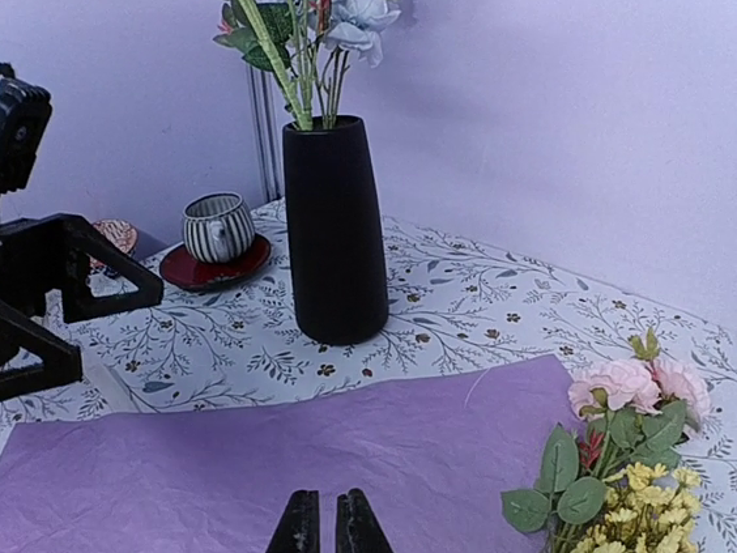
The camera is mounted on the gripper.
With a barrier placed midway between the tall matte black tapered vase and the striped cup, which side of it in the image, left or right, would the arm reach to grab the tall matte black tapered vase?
right

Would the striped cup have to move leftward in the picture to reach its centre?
no

